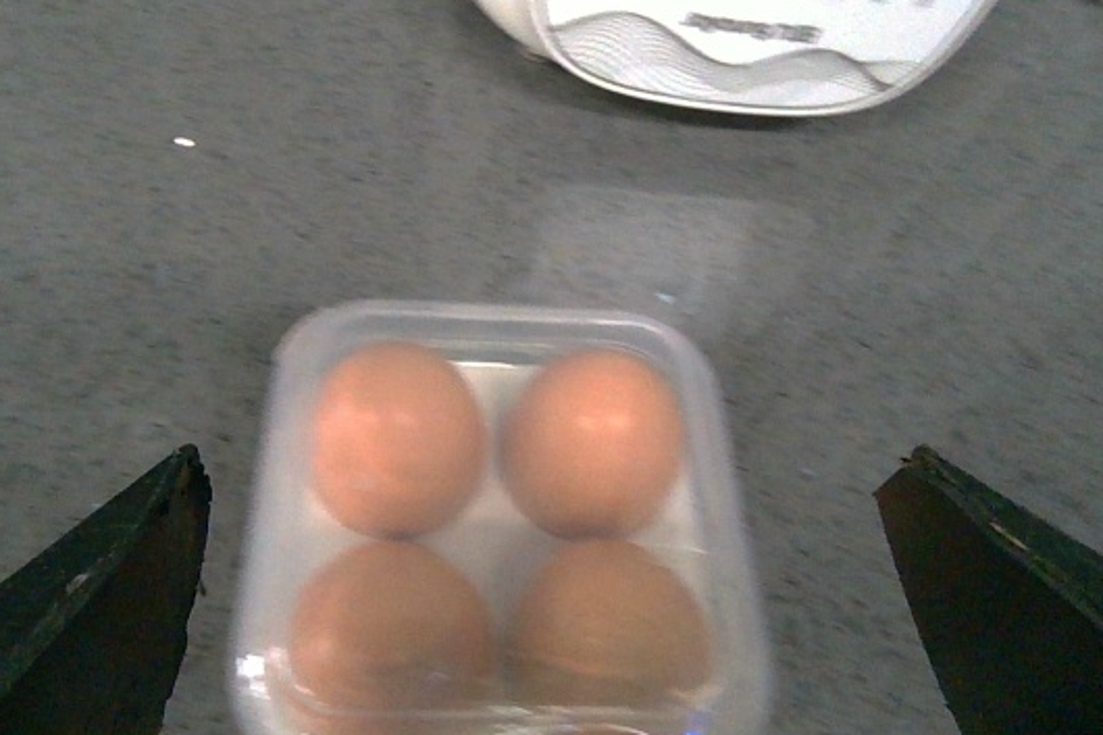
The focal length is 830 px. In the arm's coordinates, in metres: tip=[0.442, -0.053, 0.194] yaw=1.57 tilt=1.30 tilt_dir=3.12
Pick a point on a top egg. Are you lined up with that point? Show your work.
Top egg: at (398, 425)
Going straight down, the gripper lands at: (484, 673)
Error right in the picture ≈ -0.018 m
Error up in the picture ≈ 0.044 m
Picture right, in the arm's axes = (cos(yaw), sin(yaw)) = (cos(1.57), sin(1.57)) = (0.001, 1.000)
Picture up, in the arm's axes = (-sin(yaw), cos(yaw)) = (-1.000, 0.001)
Move = error right × picture right + error up × picture up = -0.018 × (0.001, 1.000) + 0.044 × (-1.000, 0.001) = (-0.044, -0.018) m
Goal = tip + move = (0.442, -0.053) + (-0.044, -0.018) = (0.398, -0.071) m
Length of the move = √((-0.044)² + (-0.018)²) = 0.048 m
Lined up (within 0.02 m)? 0.048 ≥ 0.02, so no
